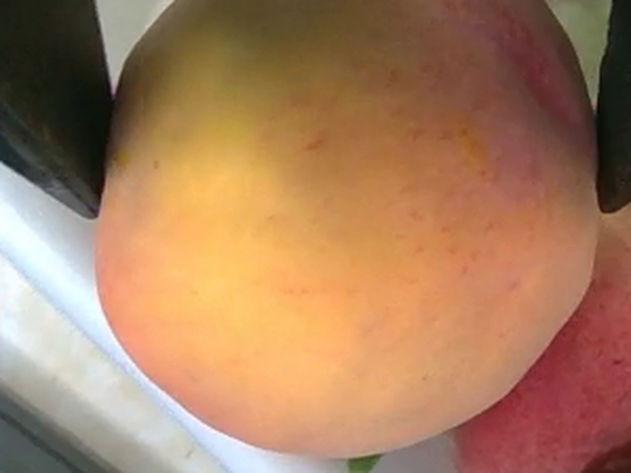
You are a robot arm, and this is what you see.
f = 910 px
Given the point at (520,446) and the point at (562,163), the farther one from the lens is the point at (520,446).
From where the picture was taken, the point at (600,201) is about 13.5 cm away.
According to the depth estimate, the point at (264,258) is 10.9 cm from the camera.
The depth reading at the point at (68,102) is 12.1 cm.
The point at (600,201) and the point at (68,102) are 7.7 cm apart.
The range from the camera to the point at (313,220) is 10.9 cm.
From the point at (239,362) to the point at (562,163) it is 5.0 cm.
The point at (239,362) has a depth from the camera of 11.4 cm.
